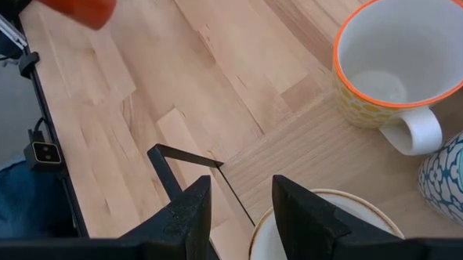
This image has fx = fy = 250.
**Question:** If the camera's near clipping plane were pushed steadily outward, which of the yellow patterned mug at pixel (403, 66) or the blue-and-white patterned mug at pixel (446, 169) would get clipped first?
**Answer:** the blue-and-white patterned mug

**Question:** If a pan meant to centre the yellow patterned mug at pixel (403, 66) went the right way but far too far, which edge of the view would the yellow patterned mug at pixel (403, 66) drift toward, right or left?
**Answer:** left

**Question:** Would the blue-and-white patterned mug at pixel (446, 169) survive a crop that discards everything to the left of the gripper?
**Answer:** yes

